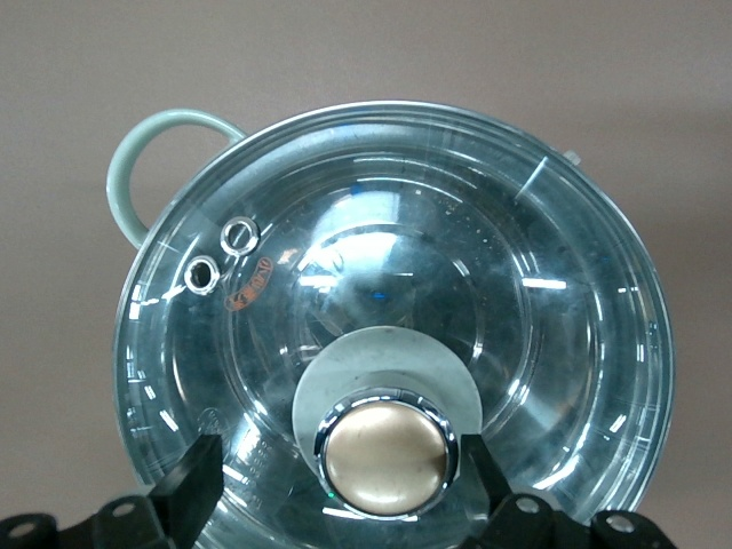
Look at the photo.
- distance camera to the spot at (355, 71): 0.30 m
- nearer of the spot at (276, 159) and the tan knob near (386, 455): The tan knob near (386, 455)
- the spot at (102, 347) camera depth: 0.33 m
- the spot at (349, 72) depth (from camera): 0.30 m
